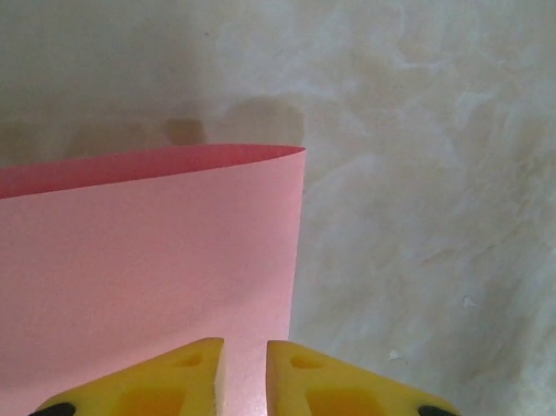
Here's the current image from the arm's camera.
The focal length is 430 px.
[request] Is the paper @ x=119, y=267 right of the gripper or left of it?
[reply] Left
